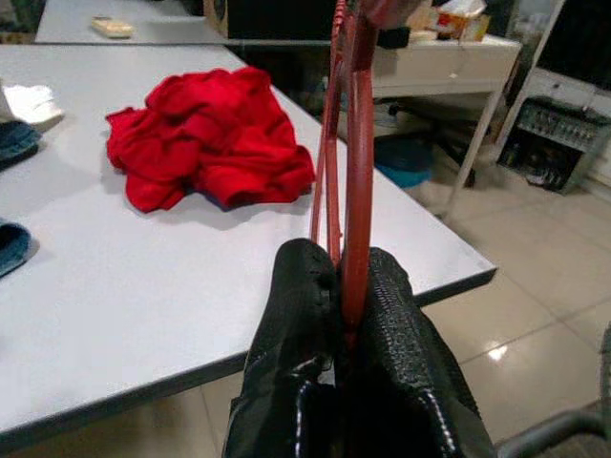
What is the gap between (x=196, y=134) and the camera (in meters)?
0.303

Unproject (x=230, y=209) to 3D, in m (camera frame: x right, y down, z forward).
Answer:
(-0.062, -0.014, 0.327)

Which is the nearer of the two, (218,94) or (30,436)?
(30,436)

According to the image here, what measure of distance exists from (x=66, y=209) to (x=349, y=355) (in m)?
0.305

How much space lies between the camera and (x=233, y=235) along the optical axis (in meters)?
0.299

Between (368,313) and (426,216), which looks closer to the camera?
(368,313)

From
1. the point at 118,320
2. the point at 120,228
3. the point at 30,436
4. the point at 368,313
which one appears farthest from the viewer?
the point at 120,228

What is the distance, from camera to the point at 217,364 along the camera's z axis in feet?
0.697

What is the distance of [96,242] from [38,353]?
0.090 meters

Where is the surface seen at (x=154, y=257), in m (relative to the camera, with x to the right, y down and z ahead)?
(-0.104, 0.022, 0.268)

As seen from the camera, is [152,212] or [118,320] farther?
[152,212]

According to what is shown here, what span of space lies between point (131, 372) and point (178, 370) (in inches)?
0.89

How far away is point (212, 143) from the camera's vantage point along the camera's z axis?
12.18 inches

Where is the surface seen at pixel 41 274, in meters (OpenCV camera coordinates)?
(-0.163, 0.030, 0.239)

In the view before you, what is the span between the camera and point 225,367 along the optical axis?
8.63 inches

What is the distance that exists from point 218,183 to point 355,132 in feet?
0.842

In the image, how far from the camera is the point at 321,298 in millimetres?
66

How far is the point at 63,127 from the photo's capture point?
422 mm

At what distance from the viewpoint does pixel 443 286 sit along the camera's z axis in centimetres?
28.0

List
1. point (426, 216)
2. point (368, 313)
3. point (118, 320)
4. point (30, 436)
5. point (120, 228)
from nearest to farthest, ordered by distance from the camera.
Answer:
point (368, 313) < point (30, 436) < point (118, 320) < point (120, 228) < point (426, 216)

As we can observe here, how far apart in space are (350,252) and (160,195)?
0.903 ft

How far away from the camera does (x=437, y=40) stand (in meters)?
1.060

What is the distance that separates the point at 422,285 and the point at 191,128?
21.2cm
